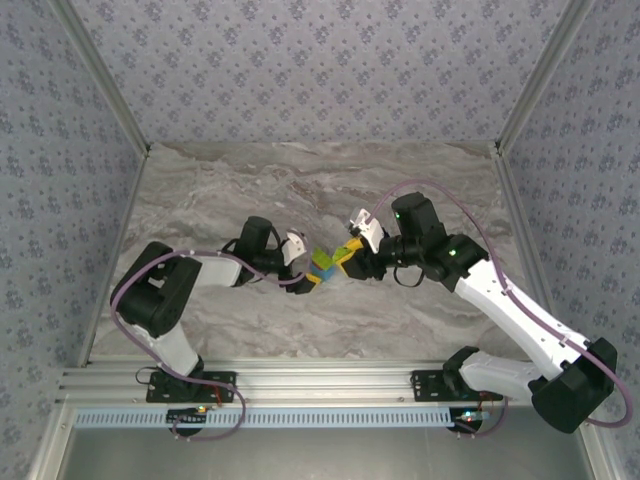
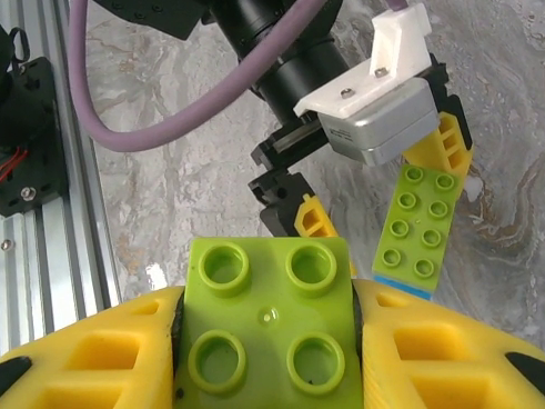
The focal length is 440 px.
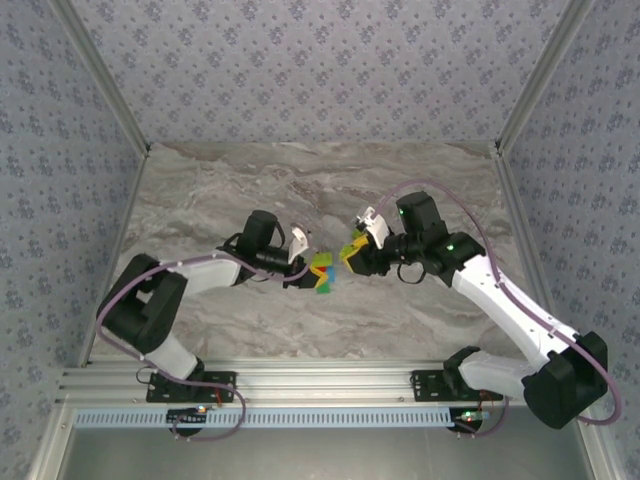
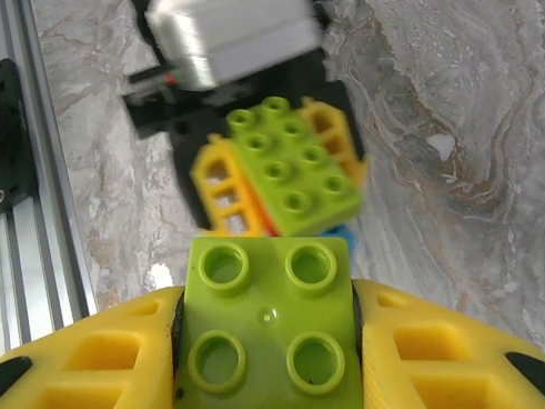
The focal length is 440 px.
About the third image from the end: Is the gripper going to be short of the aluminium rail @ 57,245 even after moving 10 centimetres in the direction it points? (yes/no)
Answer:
yes
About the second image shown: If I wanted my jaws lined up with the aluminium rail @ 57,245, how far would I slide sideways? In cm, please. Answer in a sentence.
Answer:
The side-to-side move that centers the gripper on the aluminium rail @ 57,245 is 18.7 centimetres left.
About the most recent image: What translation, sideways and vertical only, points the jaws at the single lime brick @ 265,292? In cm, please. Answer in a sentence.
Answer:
The alignment correction needed for the single lime brick @ 265,292 in the gripper's own frame is 0.0 centimetres left and 1.1 centimetres up.
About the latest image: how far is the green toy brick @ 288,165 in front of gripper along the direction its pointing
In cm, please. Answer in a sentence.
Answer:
Looking down the gripper's axis, the fingertips are behind the green toy brick @ 288,165 by 7.6 centimetres.
